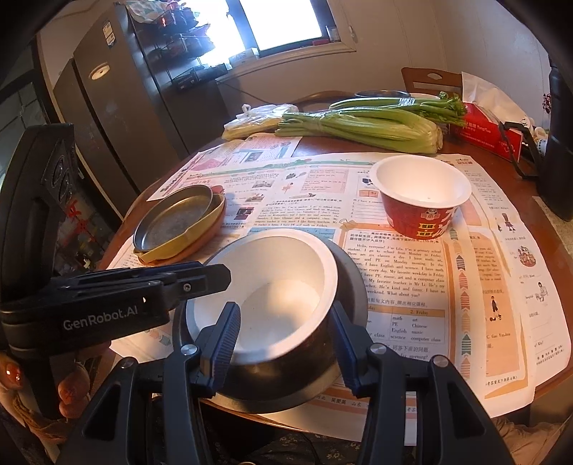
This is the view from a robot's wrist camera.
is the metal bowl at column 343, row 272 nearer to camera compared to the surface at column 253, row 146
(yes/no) Yes.
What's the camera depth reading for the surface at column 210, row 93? 1.060 meters.
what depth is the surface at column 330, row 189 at 0.284 meters.
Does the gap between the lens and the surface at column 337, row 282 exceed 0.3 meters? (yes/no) No.
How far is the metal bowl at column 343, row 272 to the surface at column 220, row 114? 1.454 meters.
